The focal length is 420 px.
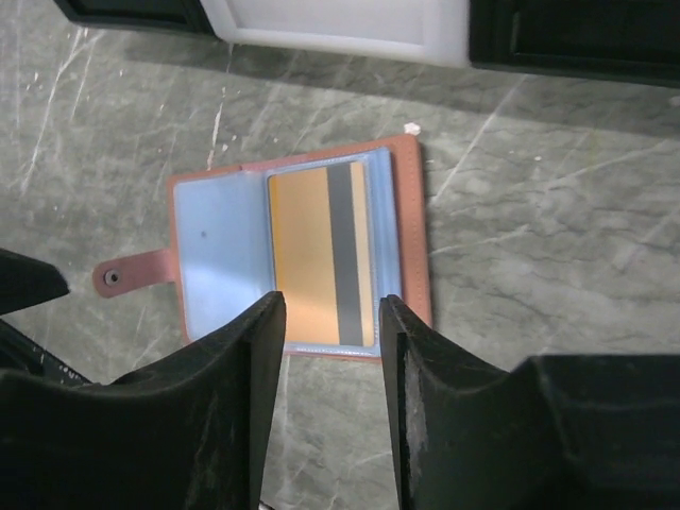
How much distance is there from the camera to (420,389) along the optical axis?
8.6 cm

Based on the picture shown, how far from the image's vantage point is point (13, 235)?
1.144 ft

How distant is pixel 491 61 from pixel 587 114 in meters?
0.047

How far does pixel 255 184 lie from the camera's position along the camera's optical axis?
0.220 m

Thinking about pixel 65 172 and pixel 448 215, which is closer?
pixel 448 215

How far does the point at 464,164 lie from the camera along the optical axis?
0.181 m

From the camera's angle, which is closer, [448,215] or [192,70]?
[448,215]

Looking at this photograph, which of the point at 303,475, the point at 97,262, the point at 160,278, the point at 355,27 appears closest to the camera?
the point at 355,27

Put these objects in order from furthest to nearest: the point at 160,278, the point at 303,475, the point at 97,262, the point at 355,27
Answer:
the point at 97,262 → the point at 160,278 → the point at 303,475 → the point at 355,27

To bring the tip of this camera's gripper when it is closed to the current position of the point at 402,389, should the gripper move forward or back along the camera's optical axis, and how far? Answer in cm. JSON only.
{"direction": "back", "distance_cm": 3.6}

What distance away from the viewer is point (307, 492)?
0.754ft

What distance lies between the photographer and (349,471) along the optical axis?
21.7cm

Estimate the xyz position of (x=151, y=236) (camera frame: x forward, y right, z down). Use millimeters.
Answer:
(273, -129, -10)

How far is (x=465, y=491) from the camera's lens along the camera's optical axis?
2.47 inches

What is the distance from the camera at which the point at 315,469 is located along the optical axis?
227 millimetres

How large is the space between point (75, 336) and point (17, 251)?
100 millimetres

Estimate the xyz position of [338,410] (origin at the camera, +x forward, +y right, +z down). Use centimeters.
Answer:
(21.7, -0.5, 8.3)

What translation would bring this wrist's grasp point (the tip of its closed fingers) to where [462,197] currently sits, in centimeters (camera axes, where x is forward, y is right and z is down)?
(3.3, 5.3, -4.1)

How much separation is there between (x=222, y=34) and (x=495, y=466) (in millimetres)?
208

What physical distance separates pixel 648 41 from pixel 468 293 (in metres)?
0.108

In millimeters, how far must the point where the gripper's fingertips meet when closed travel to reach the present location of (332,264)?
53

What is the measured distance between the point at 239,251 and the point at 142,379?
0.511 ft

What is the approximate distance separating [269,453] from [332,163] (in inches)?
6.61

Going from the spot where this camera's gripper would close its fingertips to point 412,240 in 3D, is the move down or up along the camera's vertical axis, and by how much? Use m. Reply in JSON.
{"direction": "up", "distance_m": 0.022}

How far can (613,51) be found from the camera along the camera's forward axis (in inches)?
5.00

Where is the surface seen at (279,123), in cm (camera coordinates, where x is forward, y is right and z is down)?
(22.2, -3.6, -6.8)

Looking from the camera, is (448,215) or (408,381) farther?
(448,215)
